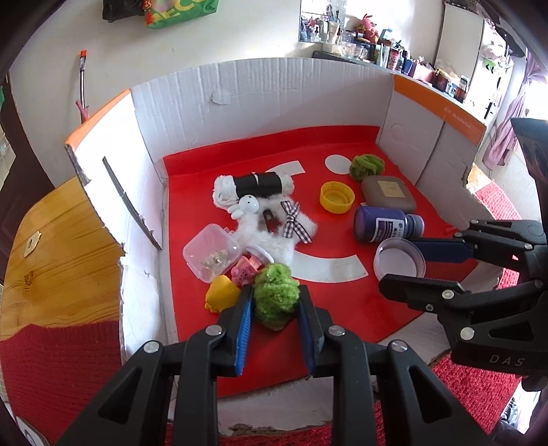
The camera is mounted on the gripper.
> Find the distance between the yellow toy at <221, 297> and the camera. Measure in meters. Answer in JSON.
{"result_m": 0.115}
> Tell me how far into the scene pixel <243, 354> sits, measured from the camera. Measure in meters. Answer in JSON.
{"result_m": 0.077}
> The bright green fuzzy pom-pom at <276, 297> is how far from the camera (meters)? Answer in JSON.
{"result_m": 0.103}
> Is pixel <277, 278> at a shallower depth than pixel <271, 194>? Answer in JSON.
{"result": true}
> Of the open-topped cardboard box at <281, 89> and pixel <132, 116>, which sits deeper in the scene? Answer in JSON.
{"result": "open-topped cardboard box at <281, 89>"}
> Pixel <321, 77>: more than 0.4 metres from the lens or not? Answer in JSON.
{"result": false}
